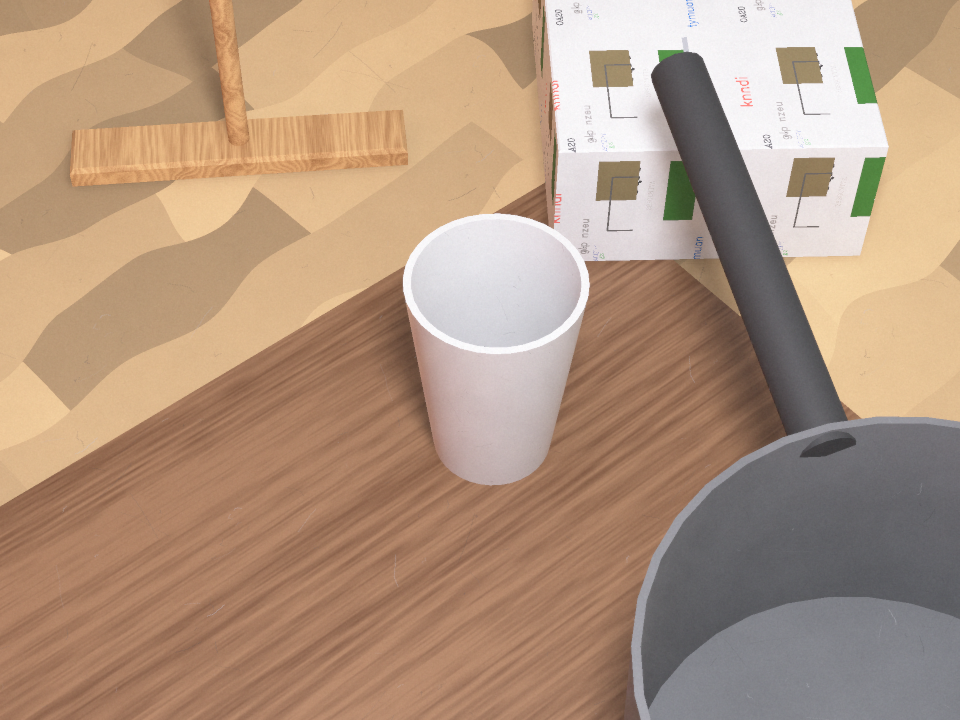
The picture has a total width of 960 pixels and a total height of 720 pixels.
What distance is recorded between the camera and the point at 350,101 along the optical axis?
0.883 metres

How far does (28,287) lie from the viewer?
80.4 centimetres

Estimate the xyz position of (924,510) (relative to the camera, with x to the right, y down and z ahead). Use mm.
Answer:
(164, 56, 653)

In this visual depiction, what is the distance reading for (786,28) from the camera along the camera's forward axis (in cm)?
81.1

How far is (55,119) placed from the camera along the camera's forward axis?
87.3 cm

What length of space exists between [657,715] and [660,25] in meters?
0.322

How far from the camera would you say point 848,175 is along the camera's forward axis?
778 mm

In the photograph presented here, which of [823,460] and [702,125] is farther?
[702,125]

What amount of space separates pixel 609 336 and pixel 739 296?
14.6 centimetres

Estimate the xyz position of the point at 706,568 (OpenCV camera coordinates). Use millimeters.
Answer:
(82, 75, 639)

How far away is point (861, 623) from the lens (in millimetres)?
693

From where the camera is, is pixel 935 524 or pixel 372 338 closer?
pixel 935 524

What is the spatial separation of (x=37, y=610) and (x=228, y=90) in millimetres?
260

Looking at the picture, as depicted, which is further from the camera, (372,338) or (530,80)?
(530,80)

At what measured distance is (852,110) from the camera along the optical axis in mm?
778

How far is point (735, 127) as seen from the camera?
770mm

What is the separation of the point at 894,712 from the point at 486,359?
205 millimetres
